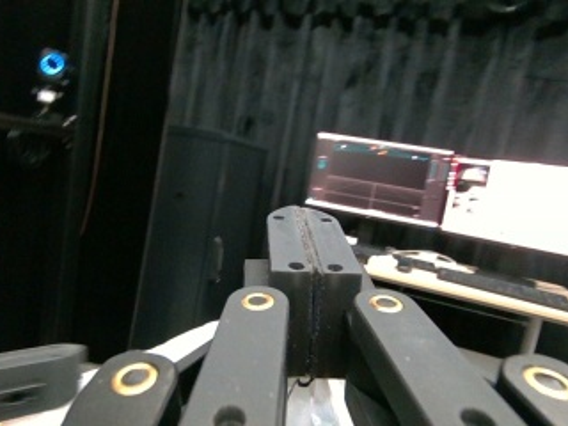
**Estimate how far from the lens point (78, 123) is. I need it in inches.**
52.9 inches

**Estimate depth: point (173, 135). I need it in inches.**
63.6 inches

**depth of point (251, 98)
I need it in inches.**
88.0 inches

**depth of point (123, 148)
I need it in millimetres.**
1413 millimetres

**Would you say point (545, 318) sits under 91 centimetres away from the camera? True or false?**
False

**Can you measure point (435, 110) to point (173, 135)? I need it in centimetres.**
128.0 centimetres

